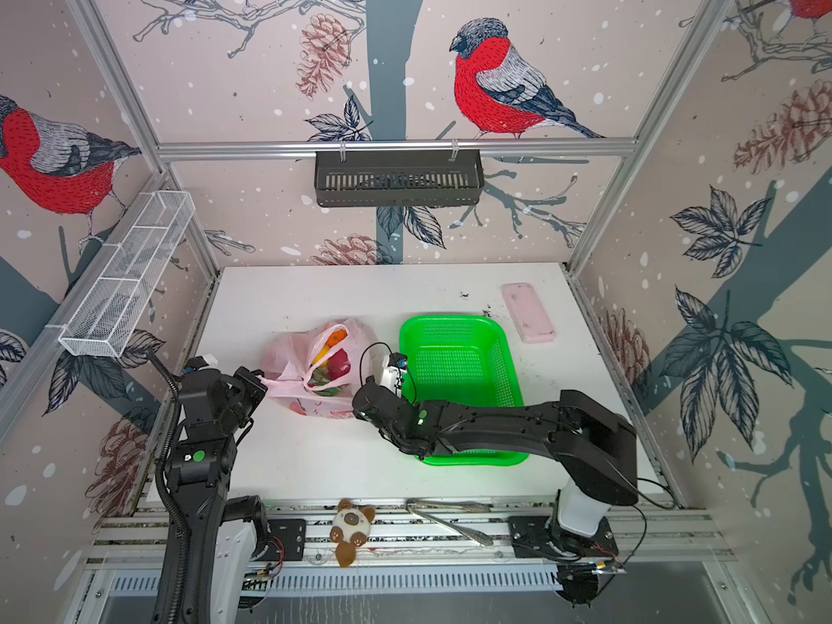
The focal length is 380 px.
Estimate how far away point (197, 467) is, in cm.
51.6
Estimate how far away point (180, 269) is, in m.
1.11
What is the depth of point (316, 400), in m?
0.80
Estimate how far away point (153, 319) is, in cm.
98.0
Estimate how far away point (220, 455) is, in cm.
53.1
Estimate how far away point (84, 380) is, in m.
0.74
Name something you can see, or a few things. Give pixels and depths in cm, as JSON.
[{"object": "white wire mesh shelf", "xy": [118, 286], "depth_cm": 77.9}]
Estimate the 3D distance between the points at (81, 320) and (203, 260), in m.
0.58
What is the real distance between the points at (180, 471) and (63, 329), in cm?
34.7
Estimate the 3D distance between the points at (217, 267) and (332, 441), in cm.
73.5
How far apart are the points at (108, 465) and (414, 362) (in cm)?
72.6
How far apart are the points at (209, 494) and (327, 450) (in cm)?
40.7
